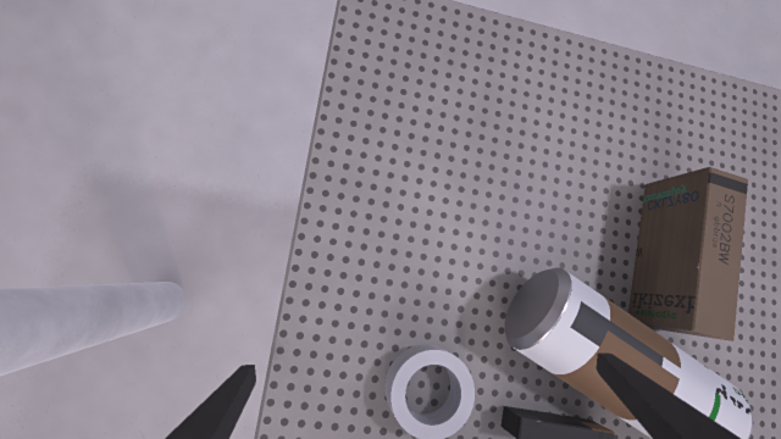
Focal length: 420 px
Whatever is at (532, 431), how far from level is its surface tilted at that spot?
about 0°
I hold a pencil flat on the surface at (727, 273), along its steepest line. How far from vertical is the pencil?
about 90°
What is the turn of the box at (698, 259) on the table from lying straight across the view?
about 76°
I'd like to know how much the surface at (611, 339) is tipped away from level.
about 4°
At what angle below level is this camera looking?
about 77°
